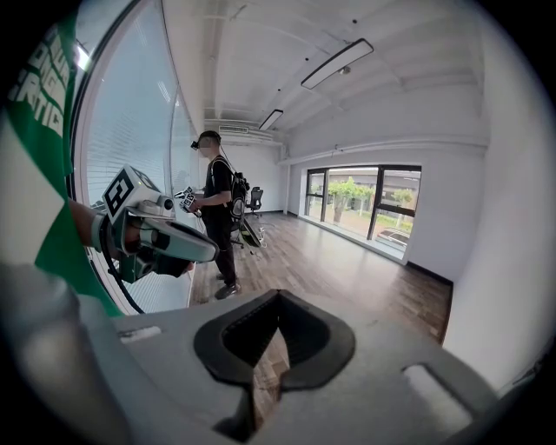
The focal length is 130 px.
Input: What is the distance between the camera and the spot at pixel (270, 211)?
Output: 5.25 m
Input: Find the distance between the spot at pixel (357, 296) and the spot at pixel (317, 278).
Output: 0.53 m
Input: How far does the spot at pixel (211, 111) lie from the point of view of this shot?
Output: 2.71 m
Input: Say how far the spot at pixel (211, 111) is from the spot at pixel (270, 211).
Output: 3.91 m
